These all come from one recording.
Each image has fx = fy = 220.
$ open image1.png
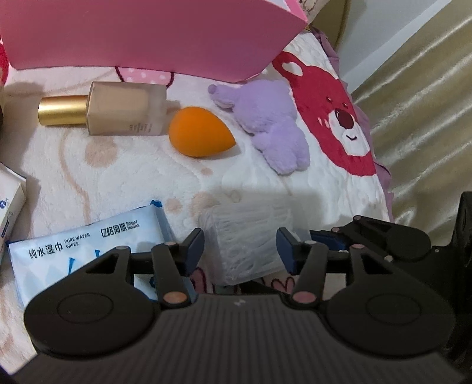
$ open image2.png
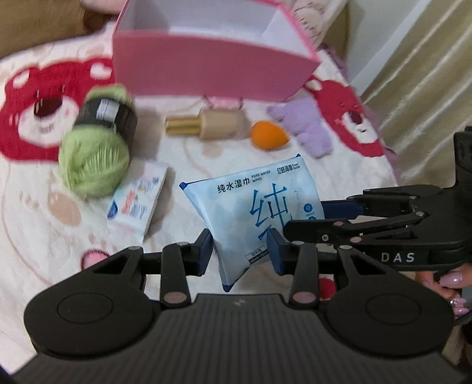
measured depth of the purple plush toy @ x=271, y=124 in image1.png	19.6 centimeters
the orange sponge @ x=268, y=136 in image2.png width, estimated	5.4 centimeters
